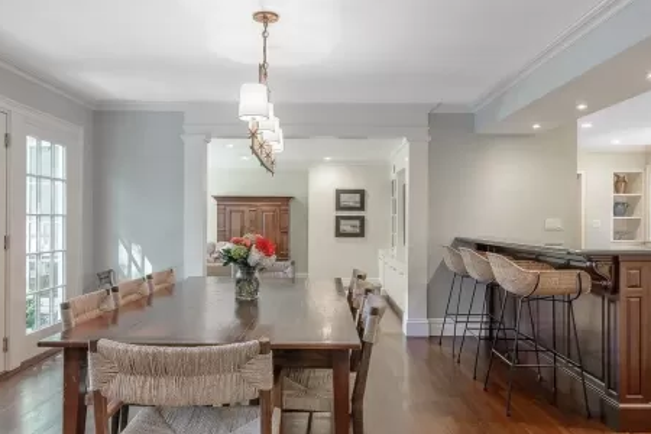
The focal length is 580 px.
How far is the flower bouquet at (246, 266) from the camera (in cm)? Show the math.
Edges: (246, 234), (246, 301)
Actual size: about 34.8 cm
Size in pixels = 301 - 234 = 67 px
Depth = focal length * actual size / size in pixels = 580 * 34.8 / 67 = 301.3 cm
